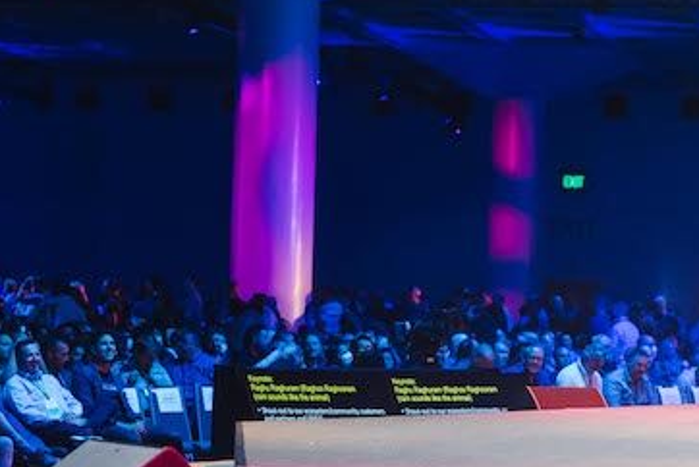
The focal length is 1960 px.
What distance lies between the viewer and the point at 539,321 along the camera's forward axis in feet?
94.9

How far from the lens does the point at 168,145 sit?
40.4 metres

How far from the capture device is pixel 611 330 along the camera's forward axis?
28140 mm

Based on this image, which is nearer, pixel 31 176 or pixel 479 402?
pixel 479 402

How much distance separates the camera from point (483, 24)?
31834mm

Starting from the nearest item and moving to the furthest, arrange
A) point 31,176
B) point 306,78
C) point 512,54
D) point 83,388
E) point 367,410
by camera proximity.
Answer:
point 367,410 < point 83,388 < point 306,78 < point 512,54 < point 31,176

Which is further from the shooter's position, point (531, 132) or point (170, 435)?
point (531, 132)

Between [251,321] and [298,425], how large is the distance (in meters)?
13.2

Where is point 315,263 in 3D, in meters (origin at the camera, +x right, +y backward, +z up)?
(-0.69, -39.97, -0.61)

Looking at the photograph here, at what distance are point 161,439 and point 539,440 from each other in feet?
30.7

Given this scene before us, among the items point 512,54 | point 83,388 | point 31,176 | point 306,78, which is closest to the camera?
point 83,388

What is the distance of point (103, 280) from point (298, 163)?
16.6 meters

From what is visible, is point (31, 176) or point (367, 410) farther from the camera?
point (31, 176)

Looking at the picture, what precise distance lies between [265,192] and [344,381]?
37.7 feet

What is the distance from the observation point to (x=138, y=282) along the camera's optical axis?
40.7 meters

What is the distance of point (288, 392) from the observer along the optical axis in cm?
1263

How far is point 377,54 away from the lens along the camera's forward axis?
34.8 m

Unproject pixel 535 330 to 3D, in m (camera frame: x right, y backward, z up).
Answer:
(2.50, -26.33, -1.31)

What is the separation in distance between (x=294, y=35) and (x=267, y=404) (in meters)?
12.2

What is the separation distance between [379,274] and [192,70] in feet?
18.6

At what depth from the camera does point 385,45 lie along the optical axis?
1338 inches

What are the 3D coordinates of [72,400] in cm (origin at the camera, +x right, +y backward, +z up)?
(-237, -1686, -143)

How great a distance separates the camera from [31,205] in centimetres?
4105
